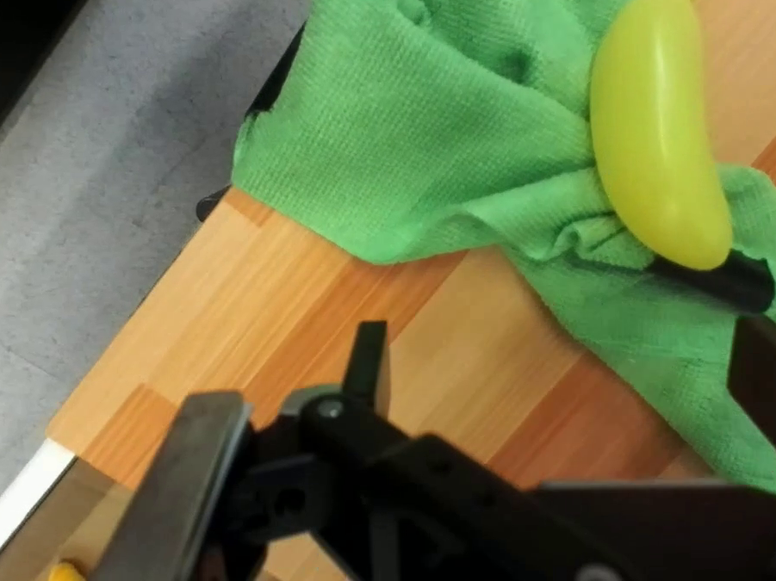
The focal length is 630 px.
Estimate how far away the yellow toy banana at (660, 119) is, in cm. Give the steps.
True size ≈ 3.3 cm
Endpoints: (590, 128), (706, 114)
Size in the image = √((706 − 590)² + (128 − 114)²) = 117 px
Depth = focal length × true size ÷ size in the image = 630 × 3.3 ÷ 117 = 17.8 cm
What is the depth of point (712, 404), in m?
0.225
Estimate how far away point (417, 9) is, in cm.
19.5
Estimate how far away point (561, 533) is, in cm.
7.7
